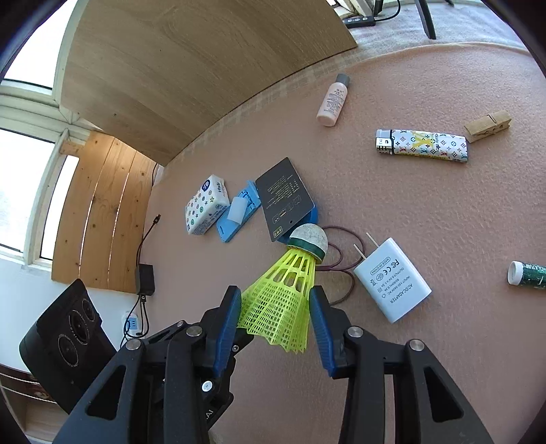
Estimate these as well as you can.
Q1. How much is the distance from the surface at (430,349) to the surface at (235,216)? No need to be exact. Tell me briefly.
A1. 9 in

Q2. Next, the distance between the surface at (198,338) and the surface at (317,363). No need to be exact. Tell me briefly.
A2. About 5 in.

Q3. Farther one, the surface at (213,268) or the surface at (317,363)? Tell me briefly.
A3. the surface at (213,268)

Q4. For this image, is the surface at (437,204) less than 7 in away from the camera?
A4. yes

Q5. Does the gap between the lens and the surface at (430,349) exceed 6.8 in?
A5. no

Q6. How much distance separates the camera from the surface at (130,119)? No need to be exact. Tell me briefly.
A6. 13 in from the camera.

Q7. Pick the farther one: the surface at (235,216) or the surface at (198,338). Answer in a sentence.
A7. The surface at (235,216) is the more distant one.

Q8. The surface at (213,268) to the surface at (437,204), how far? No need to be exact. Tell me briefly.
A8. Straight line: 10 in.

